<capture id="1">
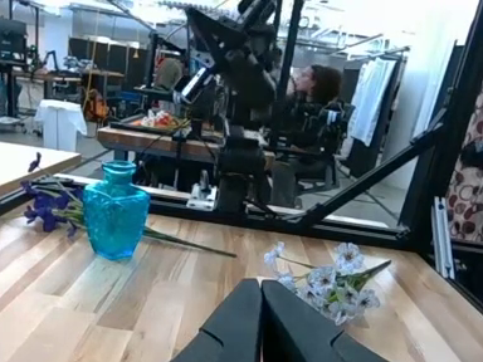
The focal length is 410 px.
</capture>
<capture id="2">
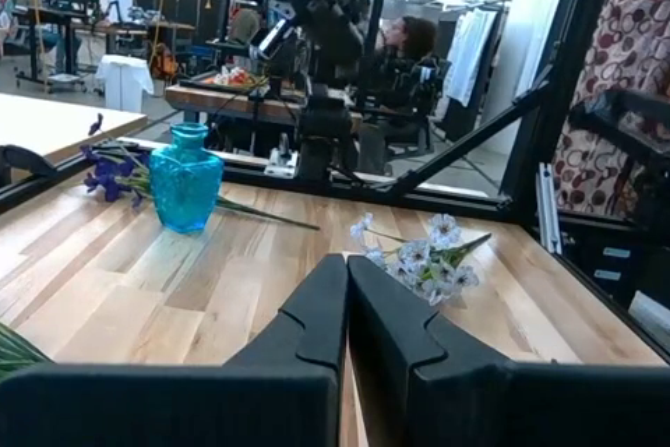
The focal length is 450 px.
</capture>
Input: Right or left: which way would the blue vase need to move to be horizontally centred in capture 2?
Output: right
